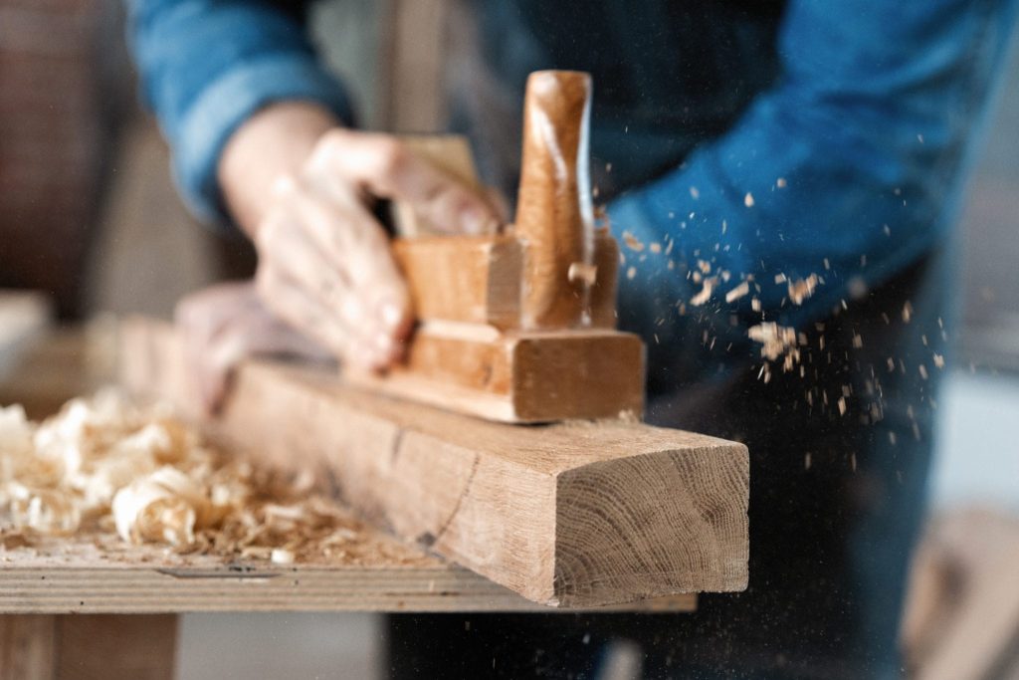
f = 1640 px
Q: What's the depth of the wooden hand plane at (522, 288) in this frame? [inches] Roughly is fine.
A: 34 in
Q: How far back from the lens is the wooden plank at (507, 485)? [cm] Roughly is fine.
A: 76 cm
